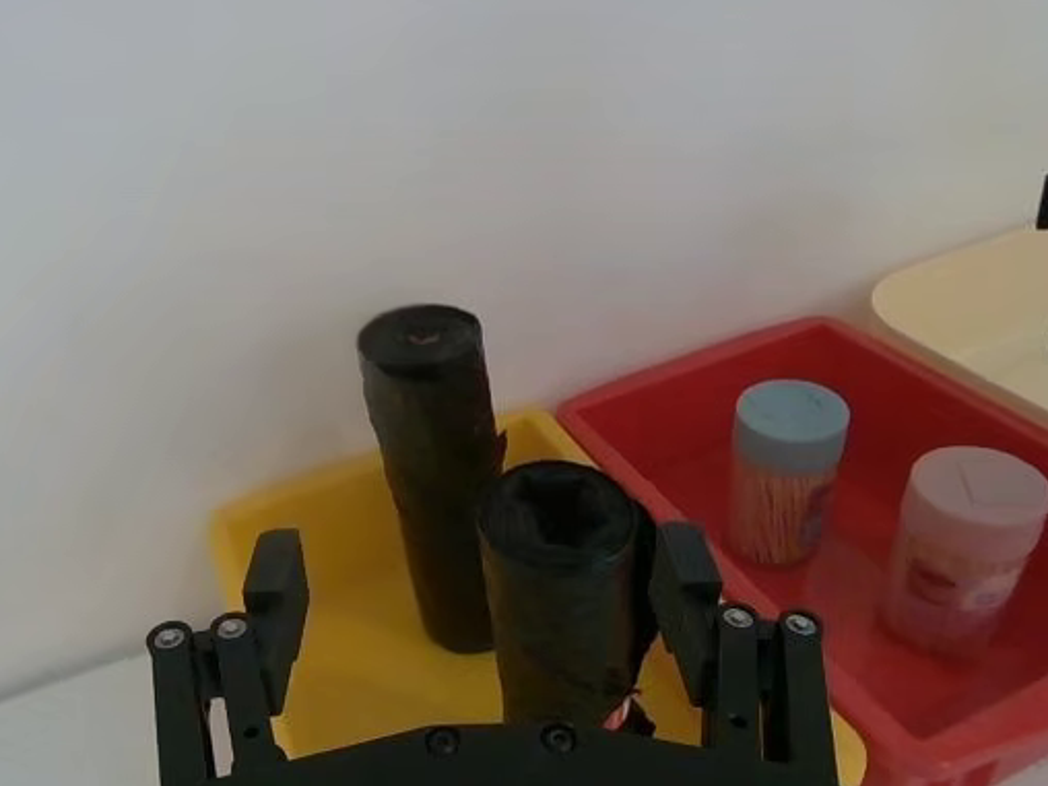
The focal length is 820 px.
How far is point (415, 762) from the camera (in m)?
0.113
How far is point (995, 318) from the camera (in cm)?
53.2
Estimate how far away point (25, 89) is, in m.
0.262
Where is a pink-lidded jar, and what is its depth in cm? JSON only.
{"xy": [978, 502], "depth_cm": 31.6}
